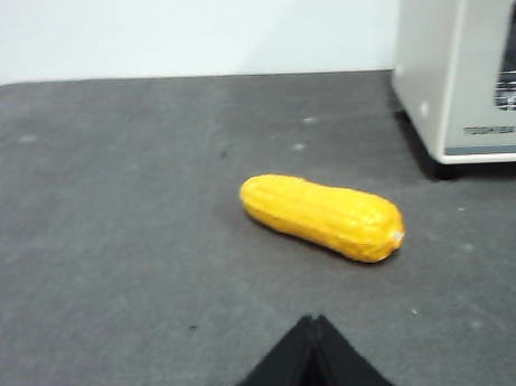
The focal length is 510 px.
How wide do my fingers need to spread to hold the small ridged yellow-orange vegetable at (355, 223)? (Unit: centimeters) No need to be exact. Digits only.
4
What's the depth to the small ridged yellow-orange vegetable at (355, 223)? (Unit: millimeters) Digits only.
333
